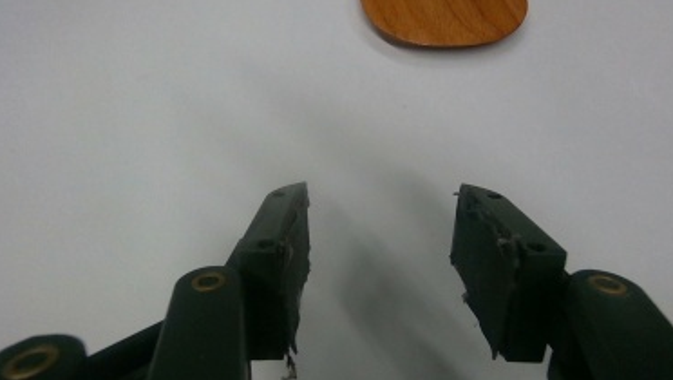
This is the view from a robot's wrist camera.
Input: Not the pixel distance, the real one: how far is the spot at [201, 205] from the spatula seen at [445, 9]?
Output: 0.135 meters
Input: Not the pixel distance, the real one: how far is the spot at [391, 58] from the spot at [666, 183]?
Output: 0.121 meters
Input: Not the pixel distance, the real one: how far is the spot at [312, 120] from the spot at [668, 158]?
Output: 0.145 meters
